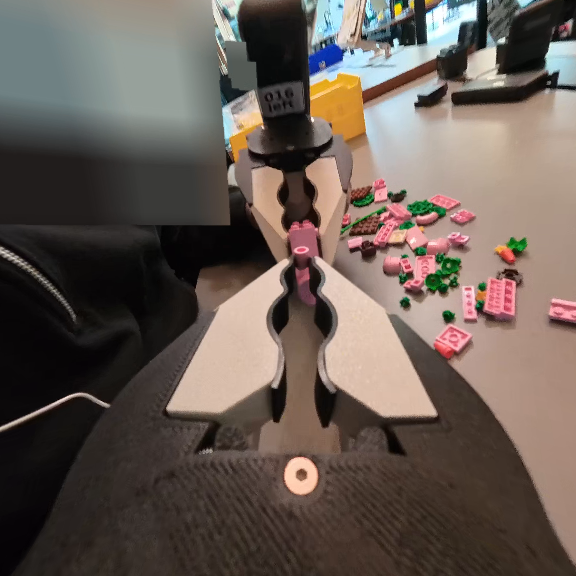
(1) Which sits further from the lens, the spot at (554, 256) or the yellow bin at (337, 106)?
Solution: The yellow bin at (337, 106).
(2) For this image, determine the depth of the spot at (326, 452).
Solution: 169 mm.
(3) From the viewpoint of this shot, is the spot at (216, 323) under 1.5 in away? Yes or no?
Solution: No.
